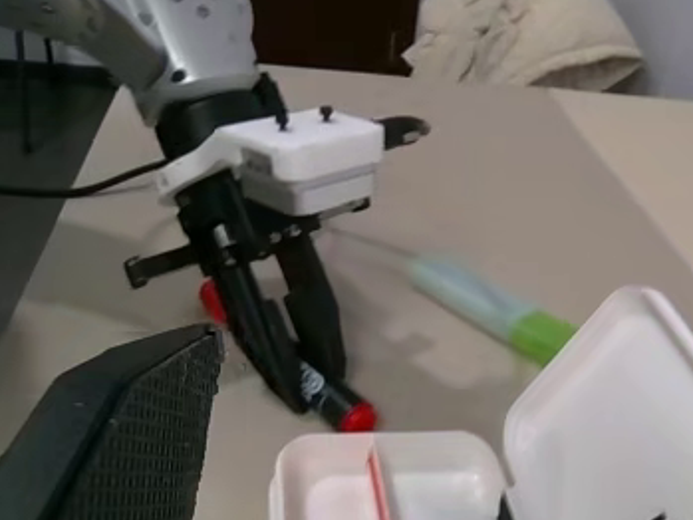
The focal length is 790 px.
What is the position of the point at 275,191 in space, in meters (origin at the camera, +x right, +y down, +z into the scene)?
(-0.026, -0.025, 0.297)

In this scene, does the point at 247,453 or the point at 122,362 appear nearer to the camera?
the point at 122,362

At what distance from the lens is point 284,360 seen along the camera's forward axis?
340 mm

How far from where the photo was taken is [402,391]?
0.358 metres

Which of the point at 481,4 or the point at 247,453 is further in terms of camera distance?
the point at 481,4

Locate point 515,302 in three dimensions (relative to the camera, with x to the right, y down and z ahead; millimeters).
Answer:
(90, 23, 409)

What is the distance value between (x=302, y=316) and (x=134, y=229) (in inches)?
5.93

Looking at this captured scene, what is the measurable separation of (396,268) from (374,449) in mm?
164

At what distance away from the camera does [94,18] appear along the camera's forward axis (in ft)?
1.073

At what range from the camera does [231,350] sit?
0.373 metres

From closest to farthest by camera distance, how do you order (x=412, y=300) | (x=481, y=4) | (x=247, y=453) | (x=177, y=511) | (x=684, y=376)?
(x=177, y=511)
(x=684, y=376)
(x=247, y=453)
(x=412, y=300)
(x=481, y=4)

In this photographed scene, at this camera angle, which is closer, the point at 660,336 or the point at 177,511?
the point at 177,511

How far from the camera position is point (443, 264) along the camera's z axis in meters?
0.442

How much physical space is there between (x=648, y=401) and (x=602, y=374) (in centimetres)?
2.6

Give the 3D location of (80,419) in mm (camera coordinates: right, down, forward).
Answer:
(-24, 14, 72)

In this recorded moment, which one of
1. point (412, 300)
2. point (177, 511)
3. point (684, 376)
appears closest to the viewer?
point (177, 511)

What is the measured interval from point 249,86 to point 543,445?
7.73 inches

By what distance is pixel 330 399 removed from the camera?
1.102 feet

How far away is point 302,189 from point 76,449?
22.4cm

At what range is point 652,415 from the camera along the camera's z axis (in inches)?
9.65

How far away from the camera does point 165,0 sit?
331 mm

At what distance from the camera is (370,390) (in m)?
0.357

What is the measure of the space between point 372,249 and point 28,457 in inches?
15.77
